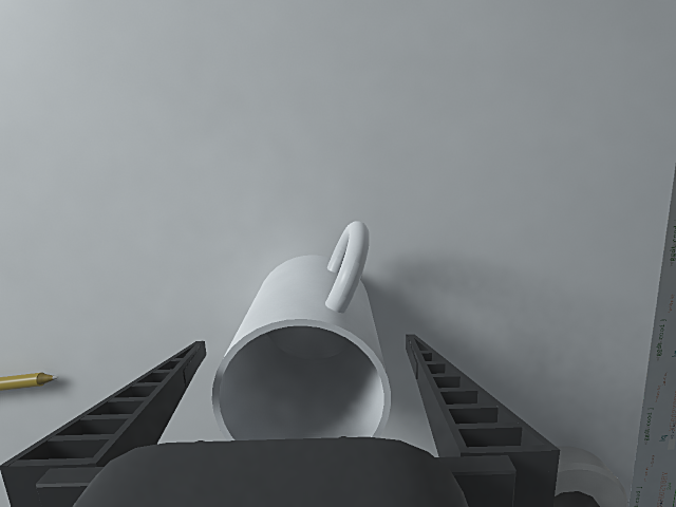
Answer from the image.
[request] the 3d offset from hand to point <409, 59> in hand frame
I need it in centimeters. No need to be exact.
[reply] right: 6cm, then up: 14cm, then forward: 9cm
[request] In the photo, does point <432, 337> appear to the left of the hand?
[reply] no
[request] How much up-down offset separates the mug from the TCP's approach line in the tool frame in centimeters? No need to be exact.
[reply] down: 5cm
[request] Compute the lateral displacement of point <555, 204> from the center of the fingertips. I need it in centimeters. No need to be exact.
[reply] right: 16cm
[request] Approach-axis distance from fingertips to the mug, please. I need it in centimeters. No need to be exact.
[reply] roughly 8cm
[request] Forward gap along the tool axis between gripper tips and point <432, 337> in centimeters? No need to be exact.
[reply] roughly 9cm
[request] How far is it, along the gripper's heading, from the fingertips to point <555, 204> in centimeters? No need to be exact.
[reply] roughly 9cm
